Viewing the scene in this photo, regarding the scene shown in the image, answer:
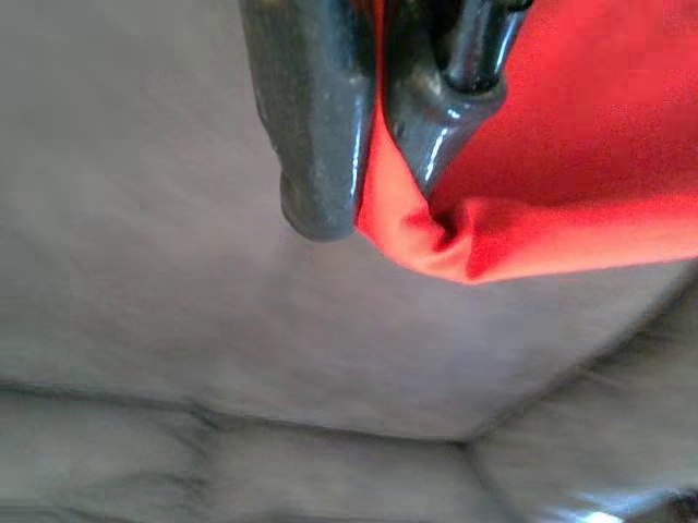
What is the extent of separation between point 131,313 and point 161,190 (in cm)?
19.4

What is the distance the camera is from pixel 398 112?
5.9cm

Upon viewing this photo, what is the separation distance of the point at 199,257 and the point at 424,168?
0.423 metres

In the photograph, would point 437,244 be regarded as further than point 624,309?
No

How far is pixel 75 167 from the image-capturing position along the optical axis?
14.03 inches

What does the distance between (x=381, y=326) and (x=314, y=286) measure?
0.346ft

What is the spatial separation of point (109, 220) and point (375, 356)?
348 mm

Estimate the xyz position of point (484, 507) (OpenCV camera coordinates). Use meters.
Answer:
(0.262, 0.489, 0.852)

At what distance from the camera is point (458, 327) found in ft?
1.759

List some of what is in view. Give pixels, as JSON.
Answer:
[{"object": "cloth", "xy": [546, 165]}]

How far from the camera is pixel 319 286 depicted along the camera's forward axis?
0.471 m

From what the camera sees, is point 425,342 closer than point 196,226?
No

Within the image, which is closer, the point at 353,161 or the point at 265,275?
the point at 353,161

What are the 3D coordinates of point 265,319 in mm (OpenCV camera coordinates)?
(-102, 70, 509)

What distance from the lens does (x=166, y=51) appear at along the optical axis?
1.012 ft

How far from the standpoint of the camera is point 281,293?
47.8 centimetres

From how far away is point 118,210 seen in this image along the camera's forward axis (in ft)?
1.286

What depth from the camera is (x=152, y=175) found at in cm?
37.4
